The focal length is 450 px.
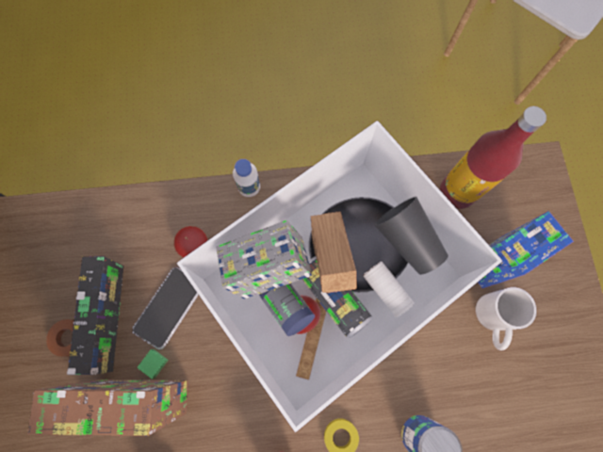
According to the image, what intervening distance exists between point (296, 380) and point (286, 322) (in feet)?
0.54

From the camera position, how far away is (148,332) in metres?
0.81

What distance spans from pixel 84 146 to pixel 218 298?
4.596 ft

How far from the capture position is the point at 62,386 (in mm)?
657

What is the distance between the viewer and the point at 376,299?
83.7cm

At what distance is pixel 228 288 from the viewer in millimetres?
667

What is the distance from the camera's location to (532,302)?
0.76 meters

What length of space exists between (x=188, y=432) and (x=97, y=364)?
0.20 meters

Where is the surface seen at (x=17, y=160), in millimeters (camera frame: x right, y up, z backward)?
(-1200, 277, -1885)

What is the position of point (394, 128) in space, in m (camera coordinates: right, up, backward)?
(0.403, 0.423, -1.937)

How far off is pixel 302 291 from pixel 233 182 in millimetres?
261

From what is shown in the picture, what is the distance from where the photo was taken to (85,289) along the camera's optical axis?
0.75 metres

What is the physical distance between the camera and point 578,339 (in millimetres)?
824

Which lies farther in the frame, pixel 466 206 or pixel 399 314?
pixel 466 206

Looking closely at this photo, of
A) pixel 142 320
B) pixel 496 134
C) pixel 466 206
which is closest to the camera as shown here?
pixel 496 134

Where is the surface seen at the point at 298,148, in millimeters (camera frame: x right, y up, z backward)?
(-14, 333, -1909)

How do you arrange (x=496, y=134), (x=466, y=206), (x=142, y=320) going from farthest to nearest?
(x=466, y=206) → (x=142, y=320) → (x=496, y=134)

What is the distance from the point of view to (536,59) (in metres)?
2.03

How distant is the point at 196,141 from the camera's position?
6.278 ft

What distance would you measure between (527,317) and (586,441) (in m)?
0.24

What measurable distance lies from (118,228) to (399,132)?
4.522 ft

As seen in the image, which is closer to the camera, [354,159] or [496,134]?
[496,134]
